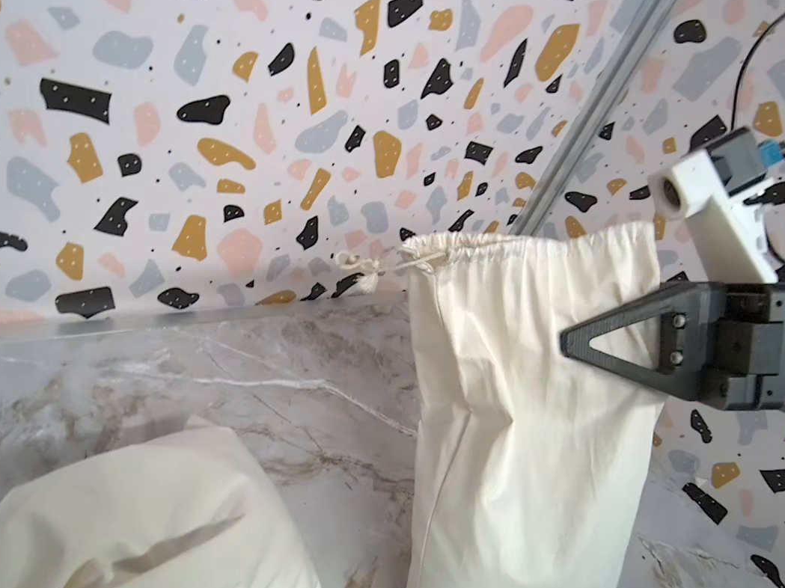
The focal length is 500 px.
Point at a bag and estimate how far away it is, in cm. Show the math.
Location: (533, 443)
Opposite edges: (417, 448), (650, 454)
Size in pixels = √((650 - 417)² + (454 - 448)²) = 233 px
True size ≈ 15.1 cm
Depth = focal length · true size / size in pixels = 500 · 15.1 / 233 = 32.4 cm
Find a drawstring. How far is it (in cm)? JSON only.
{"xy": [358, 265], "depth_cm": 70.6}
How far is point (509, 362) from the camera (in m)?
0.320
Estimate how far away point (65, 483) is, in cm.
30.1
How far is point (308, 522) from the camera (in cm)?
44.1
